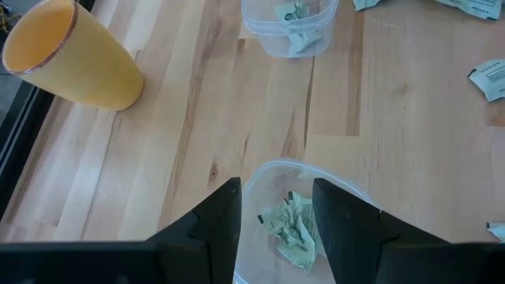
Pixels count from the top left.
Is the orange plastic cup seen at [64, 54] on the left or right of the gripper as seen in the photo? Left.
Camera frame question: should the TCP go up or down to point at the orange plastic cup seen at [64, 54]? Up.
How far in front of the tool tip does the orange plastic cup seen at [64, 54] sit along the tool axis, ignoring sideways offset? 12.9 cm.
